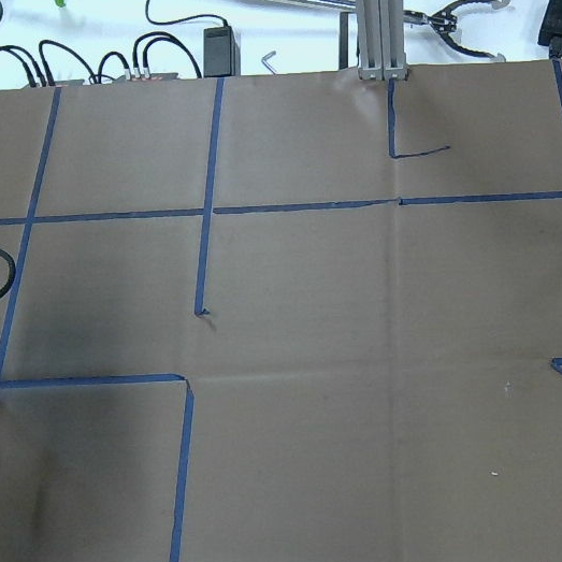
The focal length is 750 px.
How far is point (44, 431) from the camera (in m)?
0.88
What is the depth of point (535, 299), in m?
0.91
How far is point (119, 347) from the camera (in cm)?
91.3
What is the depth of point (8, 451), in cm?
86.8
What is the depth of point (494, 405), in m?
0.86
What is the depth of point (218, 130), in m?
1.05
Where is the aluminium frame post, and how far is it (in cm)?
(380, 52), 102.7 cm
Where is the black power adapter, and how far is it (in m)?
(220, 51), 1.208 m
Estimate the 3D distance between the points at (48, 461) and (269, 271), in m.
0.34
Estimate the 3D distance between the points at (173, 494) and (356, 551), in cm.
21.4
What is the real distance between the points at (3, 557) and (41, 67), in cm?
77.7
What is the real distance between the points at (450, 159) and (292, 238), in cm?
23.7
